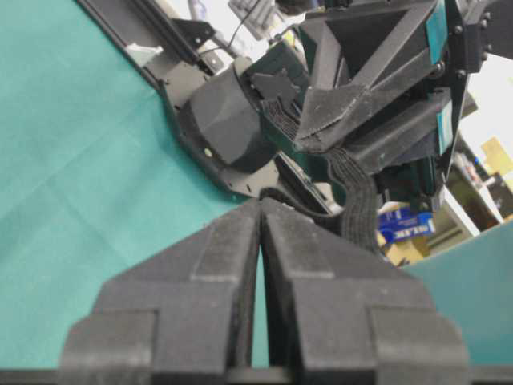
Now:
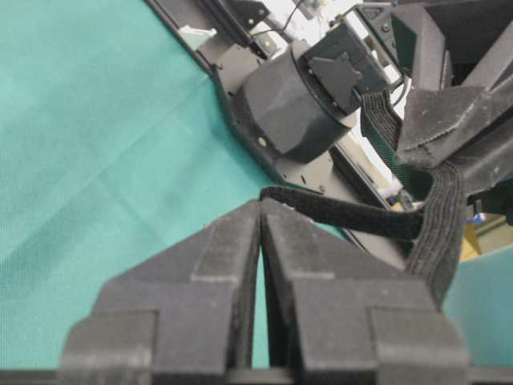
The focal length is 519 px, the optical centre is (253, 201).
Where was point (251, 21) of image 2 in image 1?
[198, 40]
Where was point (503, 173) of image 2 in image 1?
[389, 159]
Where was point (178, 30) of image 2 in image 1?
[125, 48]
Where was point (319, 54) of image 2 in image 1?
[260, 71]
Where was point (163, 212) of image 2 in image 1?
[111, 218]
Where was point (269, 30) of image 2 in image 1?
[216, 48]
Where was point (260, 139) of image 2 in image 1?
[206, 150]
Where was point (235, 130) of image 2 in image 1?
[182, 142]
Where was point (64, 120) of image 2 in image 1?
[12, 130]
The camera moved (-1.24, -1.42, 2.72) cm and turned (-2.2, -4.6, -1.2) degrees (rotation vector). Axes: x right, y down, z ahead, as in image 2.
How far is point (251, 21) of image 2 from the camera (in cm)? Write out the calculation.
Same point in image 1: (198, 40)
Lens distortion: small
Without the rotation = (198, 40) rotated by (2.2, 4.6, 1.2) degrees = (243, 18)
Disparity in x = 243 - 251 = -8 px, too small to triangulate
Estimated depth ≈ 78.6 cm
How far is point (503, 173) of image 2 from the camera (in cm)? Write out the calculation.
Same point in image 1: (389, 159)
Lens distortion: small
Without the rotation = (389, 159) rotated by (2.2, 4.6, 1.2) degrees = (436, 141)
Disparity in x = 436 - 503 = -67 px
Pixels from centre = 436 - 253 = 183 px
Depth = (focal length × move right - pixels from centre × move ahead) / disparity = (519 × (-1.24) - 183 × 2.72) / (-67) = (-643.56 - 497.76) / (-67) = -1141.32 / (-67) = 17.0 cm
